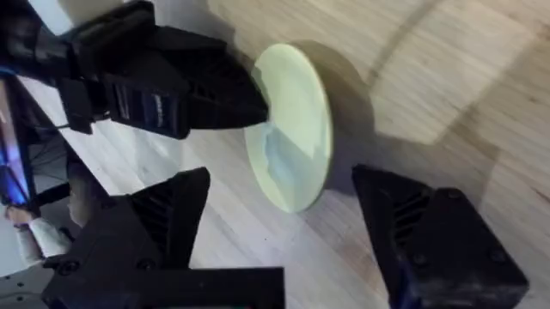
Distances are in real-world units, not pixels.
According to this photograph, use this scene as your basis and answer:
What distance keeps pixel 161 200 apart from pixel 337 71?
13.1cm

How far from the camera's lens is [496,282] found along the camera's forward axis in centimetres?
14.2

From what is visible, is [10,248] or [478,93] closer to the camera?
[478,93]

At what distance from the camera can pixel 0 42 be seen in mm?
213

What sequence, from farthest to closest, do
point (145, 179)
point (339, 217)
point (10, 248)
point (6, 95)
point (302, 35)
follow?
point (10, 248)
point (6, 95)
point (145, 179)
point (339, 217)
point (302, 35)

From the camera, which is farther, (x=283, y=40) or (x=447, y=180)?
(x=283, y=40)

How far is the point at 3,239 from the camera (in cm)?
187.5

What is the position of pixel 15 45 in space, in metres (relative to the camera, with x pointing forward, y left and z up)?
(0.212, 0.178, 0.071)

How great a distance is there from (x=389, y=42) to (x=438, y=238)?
0.110 meters

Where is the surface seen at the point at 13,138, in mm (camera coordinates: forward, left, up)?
(1279, 1082, 47)

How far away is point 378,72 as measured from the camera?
0.610 ft

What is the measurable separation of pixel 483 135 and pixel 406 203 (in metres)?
0.055

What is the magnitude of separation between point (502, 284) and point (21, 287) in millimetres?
425

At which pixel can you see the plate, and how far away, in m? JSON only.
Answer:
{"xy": [292, 129], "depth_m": 0.212}

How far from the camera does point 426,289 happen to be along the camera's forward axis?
0.140 m

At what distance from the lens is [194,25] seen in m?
0.273

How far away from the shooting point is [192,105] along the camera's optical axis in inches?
7.96

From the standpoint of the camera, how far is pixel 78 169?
1.600 metres
